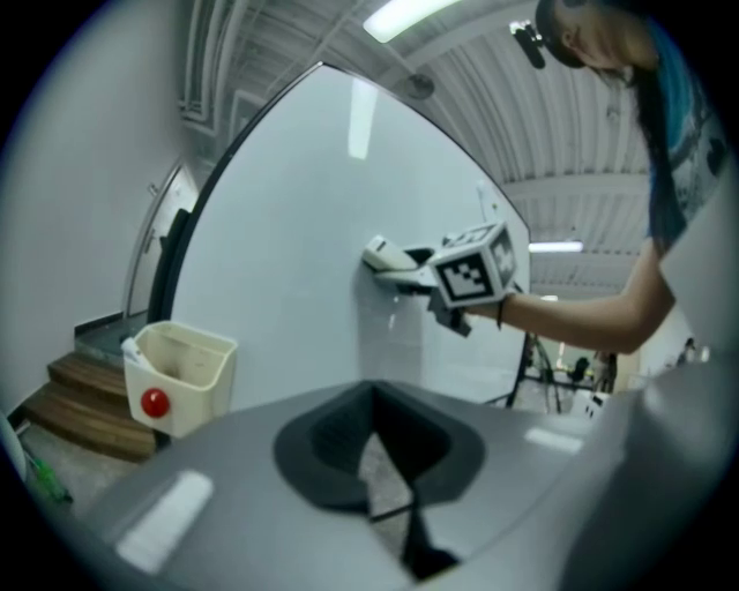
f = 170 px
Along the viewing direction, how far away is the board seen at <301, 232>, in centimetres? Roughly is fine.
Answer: 26 centimetres.
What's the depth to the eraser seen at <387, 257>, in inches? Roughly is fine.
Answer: 11 inches.
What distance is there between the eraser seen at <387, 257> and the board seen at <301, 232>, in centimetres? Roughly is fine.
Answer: 15 centimetres.
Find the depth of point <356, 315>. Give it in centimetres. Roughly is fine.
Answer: 31 centimetres.
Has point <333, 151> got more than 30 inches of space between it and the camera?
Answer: No.
